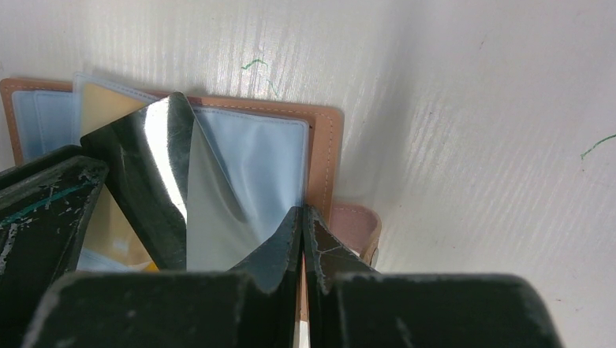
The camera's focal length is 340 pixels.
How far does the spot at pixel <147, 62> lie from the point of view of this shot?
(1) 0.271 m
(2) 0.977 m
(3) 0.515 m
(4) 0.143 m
(4)
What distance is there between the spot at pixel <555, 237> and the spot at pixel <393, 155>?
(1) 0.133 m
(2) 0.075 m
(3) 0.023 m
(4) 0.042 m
(2)
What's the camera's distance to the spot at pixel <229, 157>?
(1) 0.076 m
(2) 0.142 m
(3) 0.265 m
(2)
